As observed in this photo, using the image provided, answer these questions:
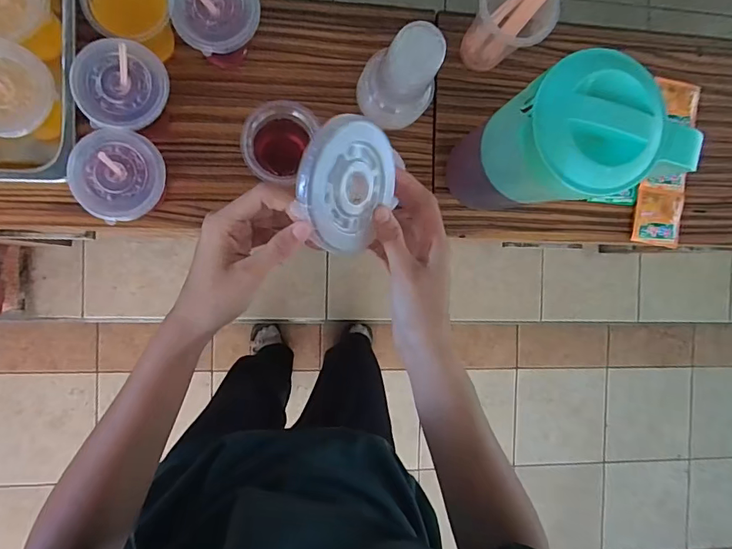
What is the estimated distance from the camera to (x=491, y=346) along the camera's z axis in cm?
136.9

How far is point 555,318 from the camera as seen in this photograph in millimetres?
1293

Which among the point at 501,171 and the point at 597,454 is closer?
the point at 501,171

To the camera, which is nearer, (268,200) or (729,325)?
(268,200)

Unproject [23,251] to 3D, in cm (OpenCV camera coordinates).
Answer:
(-79.2, -5.2, 100.8)

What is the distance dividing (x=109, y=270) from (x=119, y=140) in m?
0.757

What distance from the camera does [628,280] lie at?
1.331 metres

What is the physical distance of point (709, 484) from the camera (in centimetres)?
150.7

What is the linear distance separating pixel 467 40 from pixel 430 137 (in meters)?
0.125

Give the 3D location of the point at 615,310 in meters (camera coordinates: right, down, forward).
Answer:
(0.698, 0.102, 1.341)

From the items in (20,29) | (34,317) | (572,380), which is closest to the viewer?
(20,29)

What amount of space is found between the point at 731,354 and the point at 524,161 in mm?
1535

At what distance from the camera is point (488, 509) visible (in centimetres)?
36.7

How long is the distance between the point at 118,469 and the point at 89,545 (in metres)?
0.052

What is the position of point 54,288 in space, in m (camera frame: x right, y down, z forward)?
(-0.744, 0.034, 1.045)

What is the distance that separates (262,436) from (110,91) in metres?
0.384

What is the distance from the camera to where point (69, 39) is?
18.04 inches

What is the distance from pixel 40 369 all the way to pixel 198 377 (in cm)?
38.8

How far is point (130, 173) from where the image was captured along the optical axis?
1.482ft

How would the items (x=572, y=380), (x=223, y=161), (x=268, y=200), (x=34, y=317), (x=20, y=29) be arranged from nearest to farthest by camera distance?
1. (x=268, y=200)
2. (x=20, y=29)
3. (x=223, y=161)
4. (x=34, y=317)
5. (x=572, y=380)

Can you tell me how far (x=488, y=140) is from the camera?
0.476 m

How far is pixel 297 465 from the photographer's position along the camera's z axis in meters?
0.428
